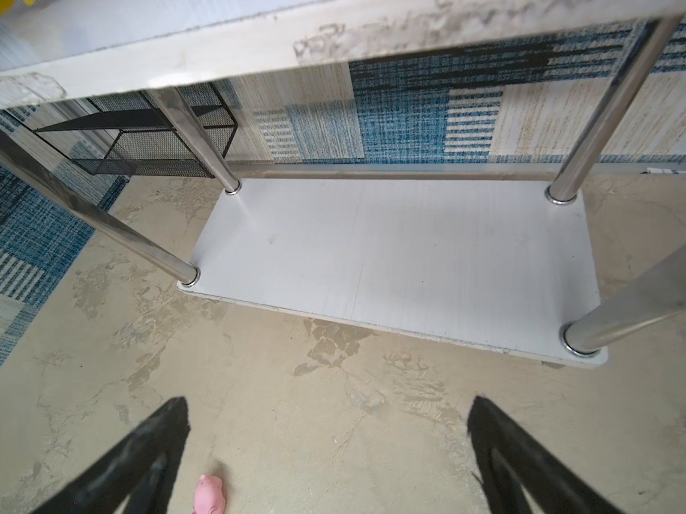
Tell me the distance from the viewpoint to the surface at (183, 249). roughly 53.4 cm
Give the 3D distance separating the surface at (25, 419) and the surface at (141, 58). roughly 62.8 cm
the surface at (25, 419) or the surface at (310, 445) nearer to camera the surface at (310, 445)
